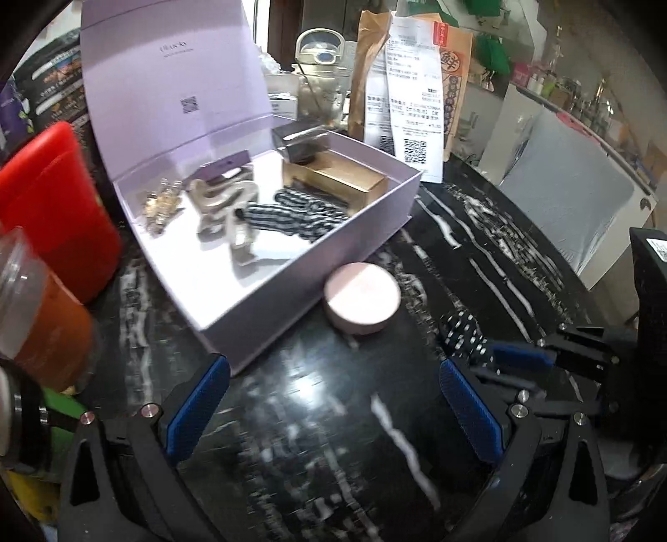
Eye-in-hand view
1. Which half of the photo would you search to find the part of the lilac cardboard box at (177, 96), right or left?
left
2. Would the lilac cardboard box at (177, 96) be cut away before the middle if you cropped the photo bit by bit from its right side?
no
